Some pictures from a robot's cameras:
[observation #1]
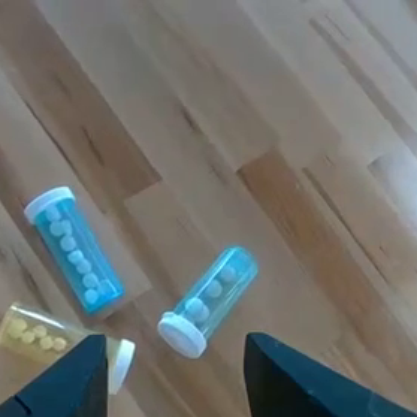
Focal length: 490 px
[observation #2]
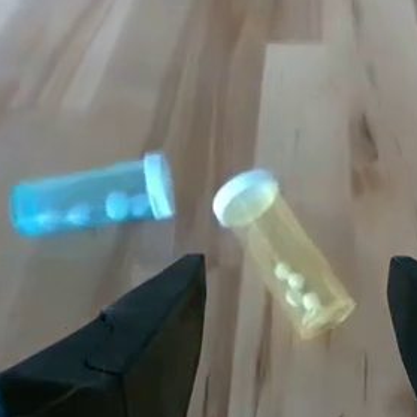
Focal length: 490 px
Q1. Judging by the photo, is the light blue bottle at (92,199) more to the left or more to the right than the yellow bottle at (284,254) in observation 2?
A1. Left

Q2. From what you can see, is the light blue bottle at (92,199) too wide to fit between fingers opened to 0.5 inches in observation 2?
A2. Yes

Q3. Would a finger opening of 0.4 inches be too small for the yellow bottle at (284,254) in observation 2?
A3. Yes

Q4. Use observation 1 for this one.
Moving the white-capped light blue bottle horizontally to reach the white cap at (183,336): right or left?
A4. Right

